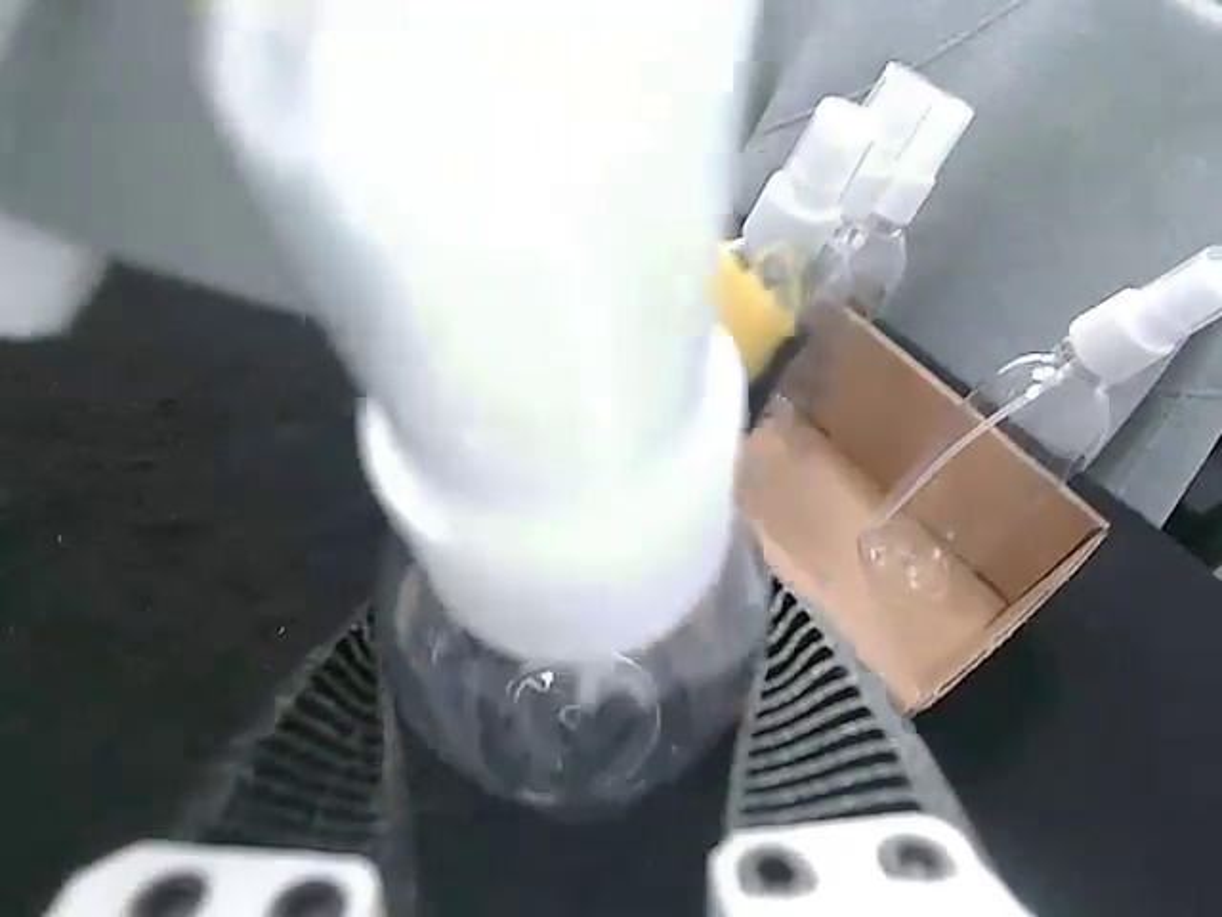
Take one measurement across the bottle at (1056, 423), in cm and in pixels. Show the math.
Real size ≈ 4.0 cm
Edges: (1002, 370), (1092, 458)
Size in the image = √((1092 - 1002)² + (458 - 370)²) = 126 px
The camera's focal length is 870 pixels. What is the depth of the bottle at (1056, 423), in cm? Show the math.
Depth = focal length · real size / size in the image = 870 · 4.0 / 126 = 27.6 cm
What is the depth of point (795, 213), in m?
0.253
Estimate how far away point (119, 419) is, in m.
0.248
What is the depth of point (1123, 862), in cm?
25.7
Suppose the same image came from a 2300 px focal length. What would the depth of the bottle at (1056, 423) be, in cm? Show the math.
Depth = focal length · real size / size in the image = 2300 · 4.0 / 126 = 73.0 cm
